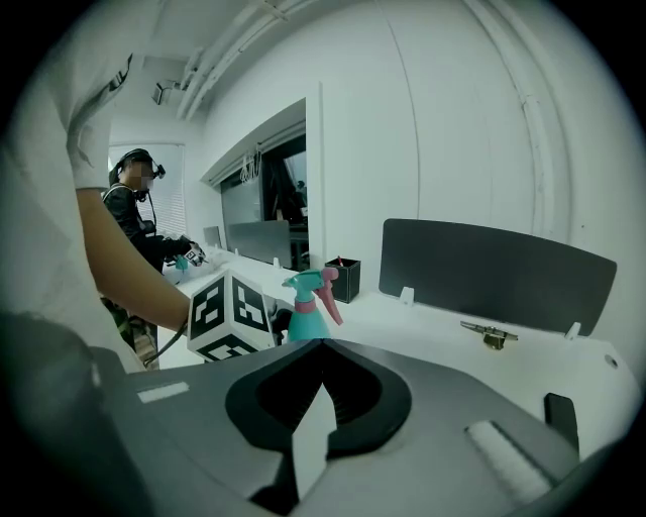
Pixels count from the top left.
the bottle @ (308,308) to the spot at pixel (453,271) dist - 371 millimeters
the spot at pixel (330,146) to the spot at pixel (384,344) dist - 828 millimeters
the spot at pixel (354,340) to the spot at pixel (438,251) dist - 298 millimeters
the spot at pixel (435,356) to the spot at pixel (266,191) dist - 1586 millimeters
